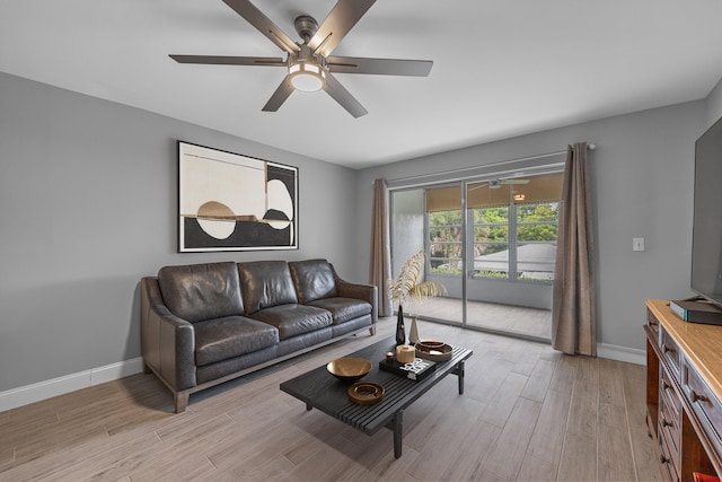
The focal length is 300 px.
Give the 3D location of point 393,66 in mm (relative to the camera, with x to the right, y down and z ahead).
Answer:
(183, -996, 1714)

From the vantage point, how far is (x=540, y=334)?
3.68m

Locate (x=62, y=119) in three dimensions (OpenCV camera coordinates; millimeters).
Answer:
(-2461, -1005, 2482)

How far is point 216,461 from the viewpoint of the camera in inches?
66.7

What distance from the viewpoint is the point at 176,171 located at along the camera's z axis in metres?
3.10

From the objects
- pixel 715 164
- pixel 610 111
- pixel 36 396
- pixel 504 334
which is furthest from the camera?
pixel 504 334

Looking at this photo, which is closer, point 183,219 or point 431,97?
point 431,97

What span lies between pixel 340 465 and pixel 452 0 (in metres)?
2.55

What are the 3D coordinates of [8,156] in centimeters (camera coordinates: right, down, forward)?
(-264, -63, 226)

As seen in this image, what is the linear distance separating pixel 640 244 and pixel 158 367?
4512mm

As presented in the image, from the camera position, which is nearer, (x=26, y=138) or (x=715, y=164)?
(x=715, y=164)

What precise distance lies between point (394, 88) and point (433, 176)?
2.09 m

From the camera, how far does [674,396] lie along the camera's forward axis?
1.42 metres

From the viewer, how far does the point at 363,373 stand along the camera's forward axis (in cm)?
195

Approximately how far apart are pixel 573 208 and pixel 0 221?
5.01 metres

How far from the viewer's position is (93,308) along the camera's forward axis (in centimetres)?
263

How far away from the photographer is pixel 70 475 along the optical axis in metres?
1.58

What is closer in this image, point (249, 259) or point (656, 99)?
point (656, 99)

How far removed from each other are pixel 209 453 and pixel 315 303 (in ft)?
6.50

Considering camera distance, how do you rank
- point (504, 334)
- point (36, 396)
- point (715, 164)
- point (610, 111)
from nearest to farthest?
point (715, 164) → point (36, 396) → point (610, 111) → point (504, 334)

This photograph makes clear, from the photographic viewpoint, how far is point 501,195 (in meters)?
4.00

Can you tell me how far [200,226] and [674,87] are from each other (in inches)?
178

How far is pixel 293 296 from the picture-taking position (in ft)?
12.0
